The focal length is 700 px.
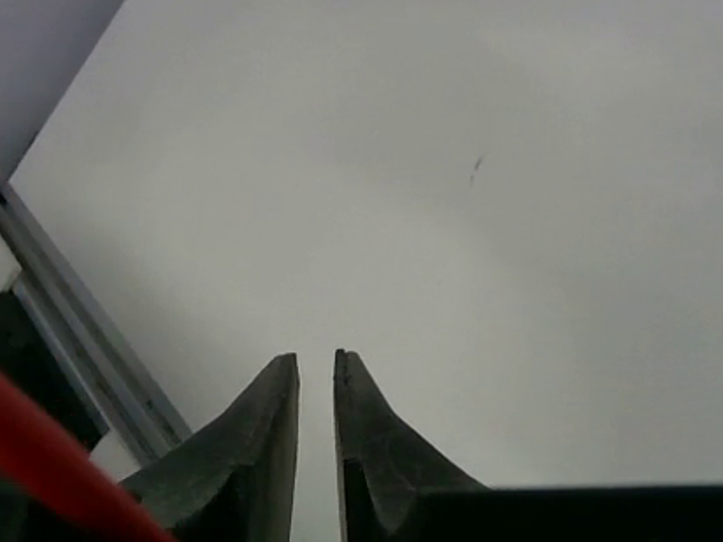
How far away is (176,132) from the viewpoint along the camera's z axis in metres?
0.467

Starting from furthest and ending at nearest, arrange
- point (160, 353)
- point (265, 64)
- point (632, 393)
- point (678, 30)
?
point (265, 64) > point (160, 353) > point (678, 30) > point (632, 393)

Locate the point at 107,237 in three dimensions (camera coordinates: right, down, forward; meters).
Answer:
(-0.174, -0.023, 0.471)

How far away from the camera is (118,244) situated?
1.509ft

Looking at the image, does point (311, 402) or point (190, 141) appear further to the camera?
point (190, 141)

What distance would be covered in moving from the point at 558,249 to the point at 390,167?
0.102m

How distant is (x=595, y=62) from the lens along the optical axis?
29.6cm

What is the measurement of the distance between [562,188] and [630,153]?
0.029 meters

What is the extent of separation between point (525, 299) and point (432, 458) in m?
0.193

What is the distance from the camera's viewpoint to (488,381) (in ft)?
0.887

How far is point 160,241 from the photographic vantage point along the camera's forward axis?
0.433 m

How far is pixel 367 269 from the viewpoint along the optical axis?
327 millimetres

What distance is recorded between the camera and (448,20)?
355 mm

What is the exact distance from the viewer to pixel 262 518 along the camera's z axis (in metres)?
0.091

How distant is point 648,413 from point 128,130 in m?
0.410

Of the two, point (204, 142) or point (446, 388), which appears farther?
point (204, 142)

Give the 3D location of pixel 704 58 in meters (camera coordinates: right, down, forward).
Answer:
(0.131, -0.081, 0.267)

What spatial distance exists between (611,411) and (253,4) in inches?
14.18

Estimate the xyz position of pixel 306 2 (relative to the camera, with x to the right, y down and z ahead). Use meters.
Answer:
(-0.035, -0.167, 0.433)

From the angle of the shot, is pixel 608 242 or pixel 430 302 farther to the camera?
pixel 430 302

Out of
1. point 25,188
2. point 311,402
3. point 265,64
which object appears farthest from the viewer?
point 25,188

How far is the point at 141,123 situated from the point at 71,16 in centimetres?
21.3

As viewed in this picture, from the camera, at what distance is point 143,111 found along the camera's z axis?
50.6 cm
